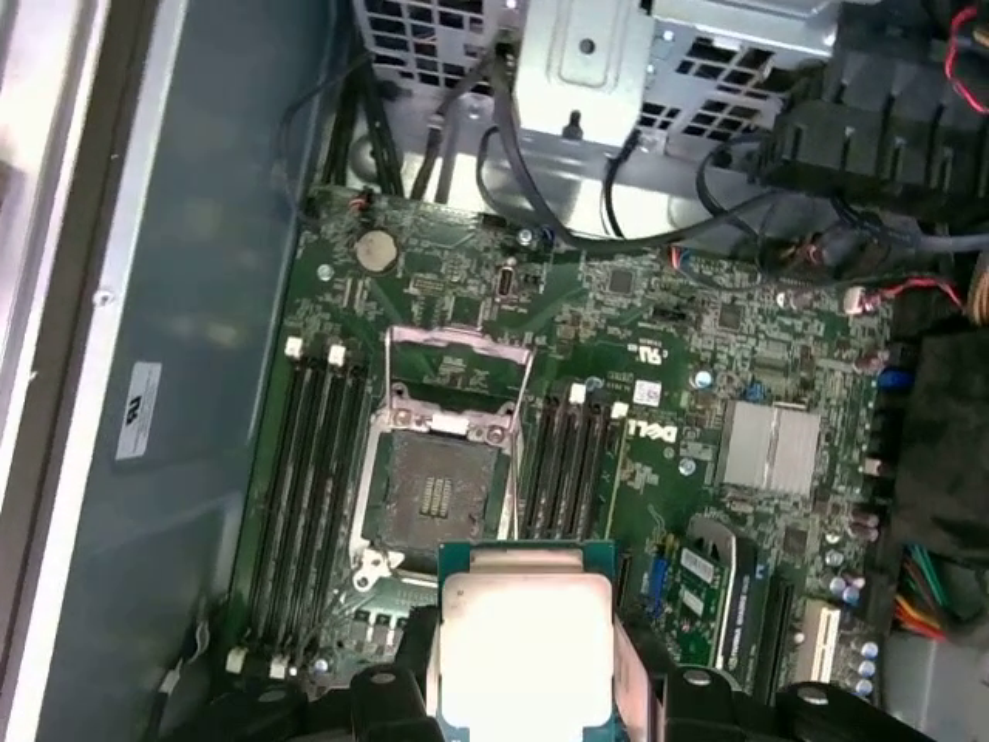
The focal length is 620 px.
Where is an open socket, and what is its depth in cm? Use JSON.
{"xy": [439, 489], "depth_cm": 30.0}
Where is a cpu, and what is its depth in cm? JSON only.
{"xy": [524, 629], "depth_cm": 15.0}
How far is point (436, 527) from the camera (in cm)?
29.9
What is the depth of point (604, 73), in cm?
22.9
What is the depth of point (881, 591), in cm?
29.4
